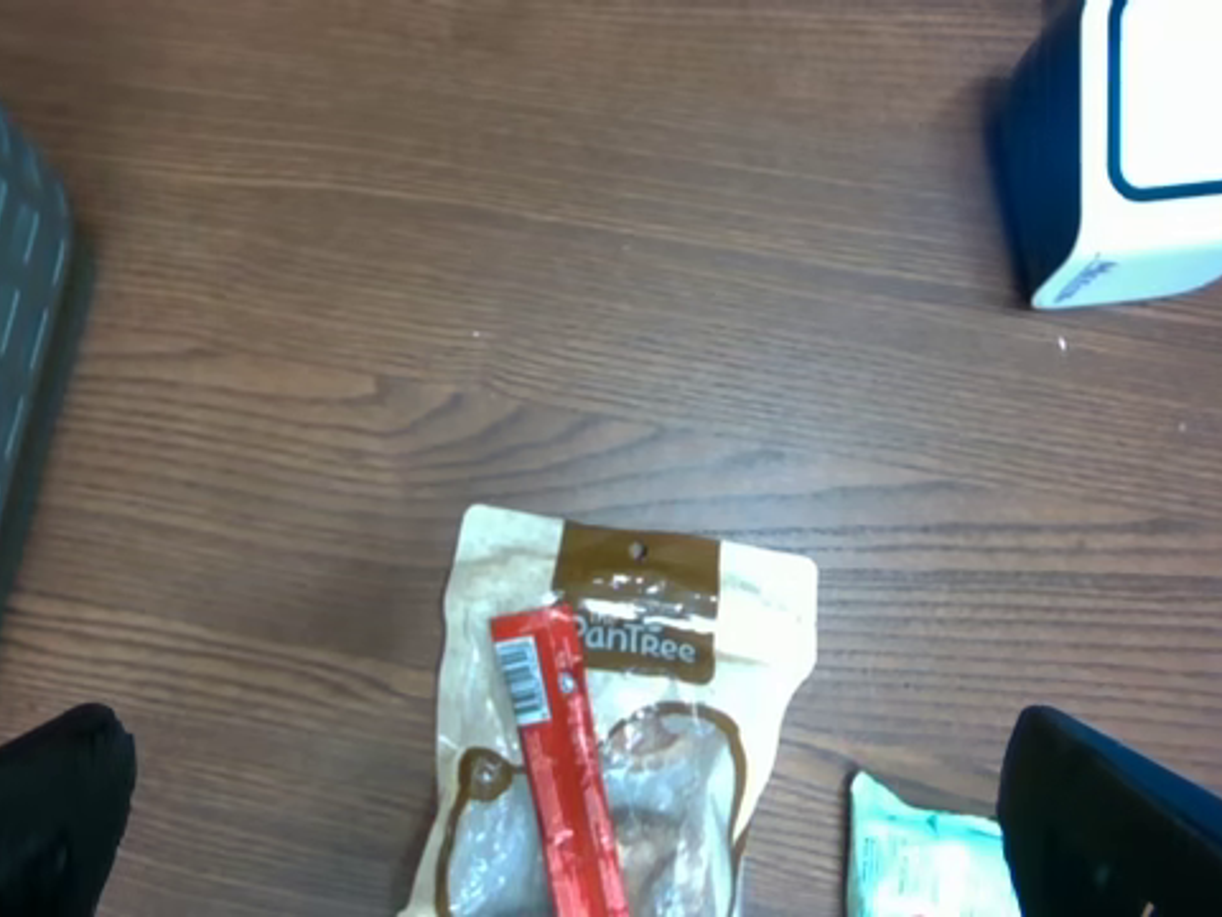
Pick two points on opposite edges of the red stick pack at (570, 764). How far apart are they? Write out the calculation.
Physical size ≈ 2.7 cm
Edge pixels: (530, 773), (600, 758)
Size in the image = √((600 - 530)² + (773 - 758)²) = 72 px
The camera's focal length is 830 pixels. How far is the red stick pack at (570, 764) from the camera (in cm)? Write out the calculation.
Distance from the camera = focal length · physical size / size in the image = 830 · 2.7 / 72 = 31.1 cm
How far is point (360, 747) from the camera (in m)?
0.348
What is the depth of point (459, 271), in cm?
38.6
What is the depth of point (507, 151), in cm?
39.7
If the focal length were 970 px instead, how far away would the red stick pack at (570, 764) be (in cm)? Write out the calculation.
Distance from the camera = focal length · physical size / size in the image = 970 · 2.7 / 72 = 36.4 cm
